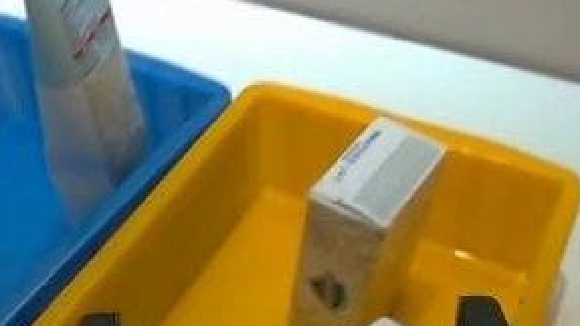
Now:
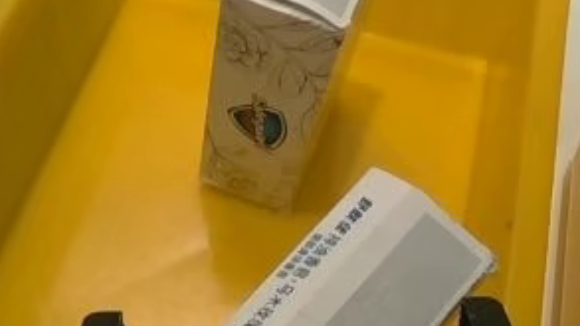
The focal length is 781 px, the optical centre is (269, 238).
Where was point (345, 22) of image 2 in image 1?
[386, 224]
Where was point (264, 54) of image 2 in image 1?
[332, 241]
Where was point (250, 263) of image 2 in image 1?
out of view
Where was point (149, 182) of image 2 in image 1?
out of view
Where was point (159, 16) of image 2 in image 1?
[277, 213]
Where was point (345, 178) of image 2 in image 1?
out of view
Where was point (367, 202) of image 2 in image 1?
out of view
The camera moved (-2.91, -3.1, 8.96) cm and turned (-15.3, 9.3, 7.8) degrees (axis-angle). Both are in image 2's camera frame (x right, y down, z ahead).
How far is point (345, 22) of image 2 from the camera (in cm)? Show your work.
Same point in image 1: (386, 224)
Lens distortion: small
With the camera's turn undone = (386, 224) rotated by (15.3, -9.3, -7.8) degrees = (243, 3)
Parallax in x = 243 − 345 = -102 px
Pixels from centre = 243 − 269 = -26 px
Depth = (focal length × move right − pixels from centre × move ahead) / parallax = (781 × (-2.91) − (-26) × 8.96) / (-102) = (-2272.71 − (-232.96)) / (-102) = -2039.75 / (-102) = 20.0 cm
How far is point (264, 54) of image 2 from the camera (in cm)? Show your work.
Same point in image 1: (332, 241)
Lens distortion: small
With the camera's turn undone = (332, 241) rotated by (15.3, -9.3, -7.8) degrees = (190, 28)
Parallax in x = 190 − 264 = -74 px
Pixels from centre = 190 − 269 = -79 px
Depth = (focal length × move right − pixels from centre × move ahead) / parallax = (781 × (-2.91) − (-79) × 8.96) / (-74) = (-2272.71 − (-707.84)) / (-74) = -1564.87 / (-74) = 21.1 cm
